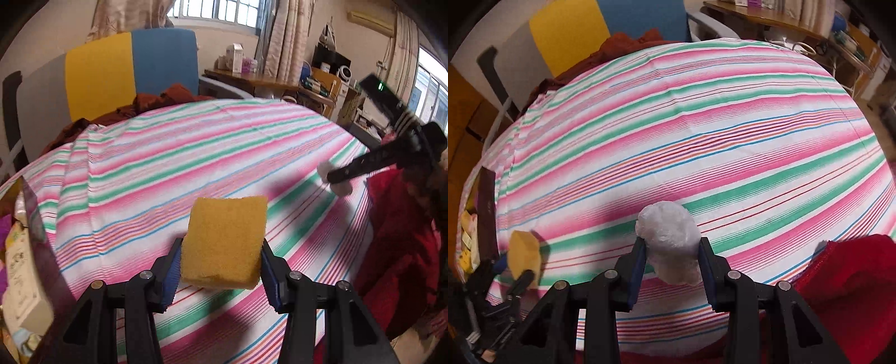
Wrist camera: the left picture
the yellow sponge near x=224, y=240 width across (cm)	5.4
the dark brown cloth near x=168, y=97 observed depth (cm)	43.7
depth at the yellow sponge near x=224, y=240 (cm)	11.3
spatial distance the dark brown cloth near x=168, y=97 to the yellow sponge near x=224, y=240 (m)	0.482
